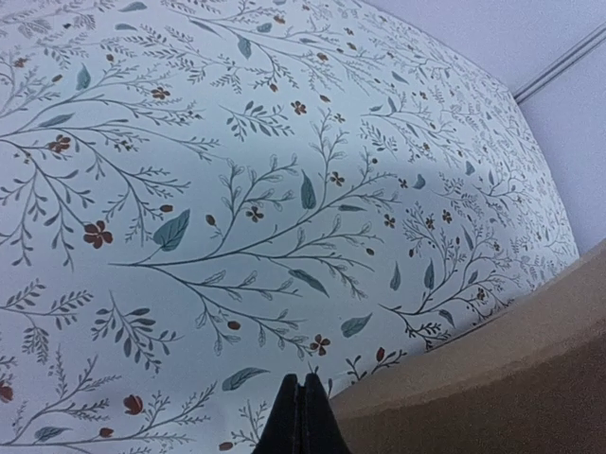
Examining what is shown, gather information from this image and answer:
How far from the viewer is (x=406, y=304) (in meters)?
0.261

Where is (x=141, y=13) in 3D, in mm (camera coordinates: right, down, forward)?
(-162, -213, 254)

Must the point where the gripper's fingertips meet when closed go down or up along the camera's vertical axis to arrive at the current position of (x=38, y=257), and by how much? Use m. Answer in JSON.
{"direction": "up", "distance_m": 0.031}

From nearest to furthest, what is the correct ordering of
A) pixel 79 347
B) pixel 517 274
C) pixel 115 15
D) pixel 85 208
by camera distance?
1. pixel 79 347
2. pixel 85 208
3. pixel 115 15
4. pixel 517 274

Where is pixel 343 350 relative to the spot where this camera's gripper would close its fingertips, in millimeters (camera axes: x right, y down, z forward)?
(31, 40, 127)

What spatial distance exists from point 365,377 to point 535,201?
51.2 cm

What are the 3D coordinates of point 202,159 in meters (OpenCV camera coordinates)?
(-0.072, -0.046, 0.227)

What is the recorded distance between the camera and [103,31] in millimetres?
227

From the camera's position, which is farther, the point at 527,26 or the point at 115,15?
the point at 527,26

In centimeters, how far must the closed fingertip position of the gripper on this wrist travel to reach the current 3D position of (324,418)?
2.6

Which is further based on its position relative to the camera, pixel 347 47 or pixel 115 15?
pixel 347 47

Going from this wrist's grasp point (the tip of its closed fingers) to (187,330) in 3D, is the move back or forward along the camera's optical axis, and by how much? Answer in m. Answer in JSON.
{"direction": "forward", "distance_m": 0.086}

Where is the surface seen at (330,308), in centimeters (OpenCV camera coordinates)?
(2.2, 6.3, 22.8)

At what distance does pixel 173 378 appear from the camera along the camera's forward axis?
16.4 cm

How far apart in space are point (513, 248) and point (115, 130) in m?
0.486

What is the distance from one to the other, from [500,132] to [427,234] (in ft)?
1.292

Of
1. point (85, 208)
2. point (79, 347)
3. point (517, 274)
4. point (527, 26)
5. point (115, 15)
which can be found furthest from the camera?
point (527, 26)

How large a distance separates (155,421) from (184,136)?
7.70 inches

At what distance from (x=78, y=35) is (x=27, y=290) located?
229mm

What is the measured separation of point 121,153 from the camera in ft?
0.654

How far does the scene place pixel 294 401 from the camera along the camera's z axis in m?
0.076

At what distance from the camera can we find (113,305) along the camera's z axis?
6.45 inches

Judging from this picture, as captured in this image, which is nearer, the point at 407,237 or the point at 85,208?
the point at 85,208

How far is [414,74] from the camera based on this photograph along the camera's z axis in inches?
17.35

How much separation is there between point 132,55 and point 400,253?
11.78 inches

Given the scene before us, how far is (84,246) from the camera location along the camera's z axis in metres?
0.167

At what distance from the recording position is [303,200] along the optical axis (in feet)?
0.833
